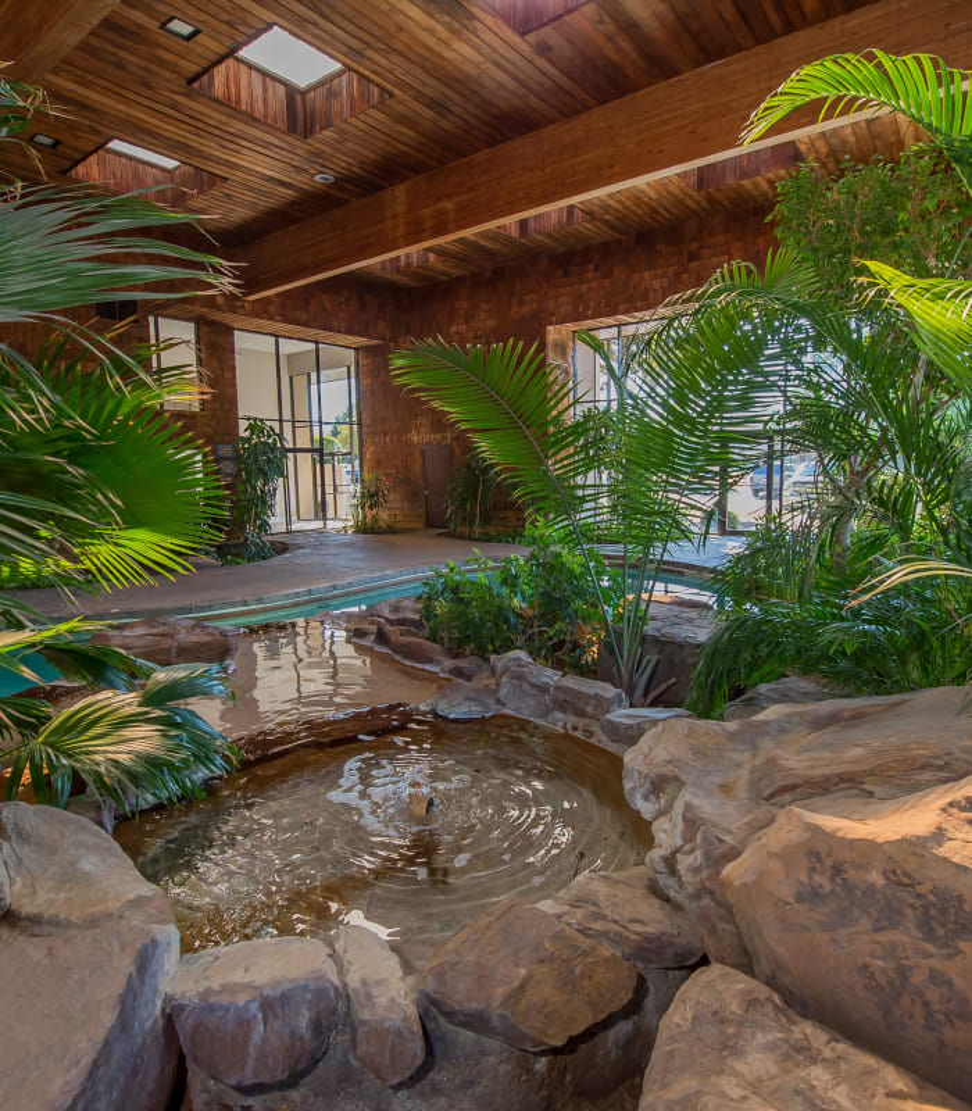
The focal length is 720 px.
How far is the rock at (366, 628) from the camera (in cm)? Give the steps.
Edge pixels: (344, 627), (379, 627)
Actual size ≈ 27.1 cm
Apparent size = 379 - 344 = 35 px
Distance = focal length × actual size / apparent size = 720 × 27.1 / 35 = 557.5 cm
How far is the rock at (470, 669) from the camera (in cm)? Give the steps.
Edge pixels: (439, 669), (494, 677)
Actual size ≈ 33.9 cm
Apparent size = √((494 - 439)² + (677 - 669)²) = 56 px
Distance = focal length × actual size / apparent size = 720 × 33.9 / 56 = 435.9 cm
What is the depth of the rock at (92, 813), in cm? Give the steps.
Edge pixels: (69, 798), (114, 823)
Actual size ≈ 17.6 cm
Apparent size = √((114 - 69)² + (823 - 798)²) = 51 px
Distance = focal length × actual size / apparent size = 720 × 17.6 / 51 = 248.5 cm
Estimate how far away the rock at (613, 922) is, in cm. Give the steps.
Edge pixels: (575, 878), (704, 955)
Actual size ≈ 36.0 cm
Apparent size = √((704 - 575)² + (955 - 878)²) = 150 px
Distance = focal length × actual size / apparent size = 720 × 36.0 / 150 = 172.8 cm
